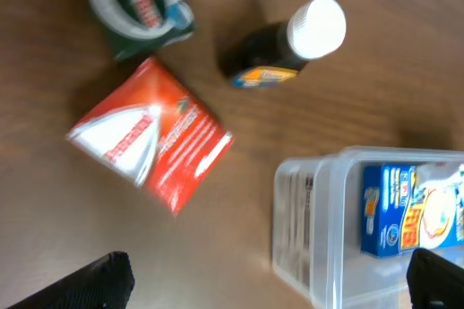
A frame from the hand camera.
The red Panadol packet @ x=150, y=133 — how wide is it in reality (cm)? That'd be about 8.2 cm.
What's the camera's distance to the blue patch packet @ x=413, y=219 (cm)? Depth: 33.4 cm.
